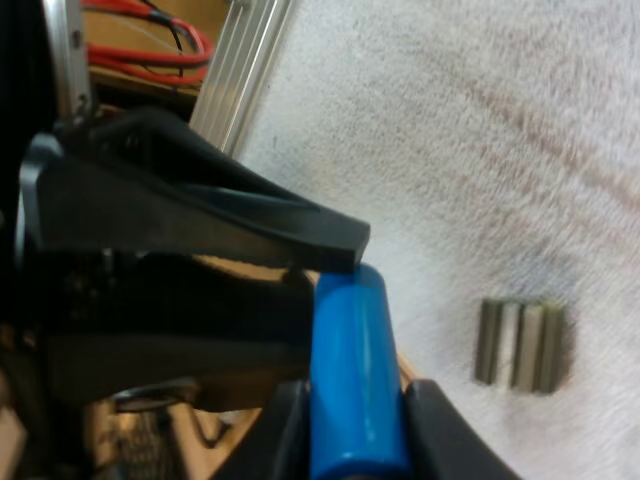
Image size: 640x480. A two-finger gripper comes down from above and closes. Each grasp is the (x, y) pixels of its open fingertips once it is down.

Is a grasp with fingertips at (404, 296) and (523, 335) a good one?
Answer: No

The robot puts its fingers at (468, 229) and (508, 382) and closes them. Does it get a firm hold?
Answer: No

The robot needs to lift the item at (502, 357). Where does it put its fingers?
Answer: [[481, 398], [597, 283]]

